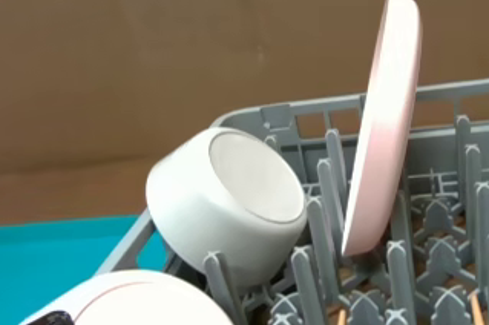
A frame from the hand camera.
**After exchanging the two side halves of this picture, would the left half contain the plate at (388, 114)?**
Yes

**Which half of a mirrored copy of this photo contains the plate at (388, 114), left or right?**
Left

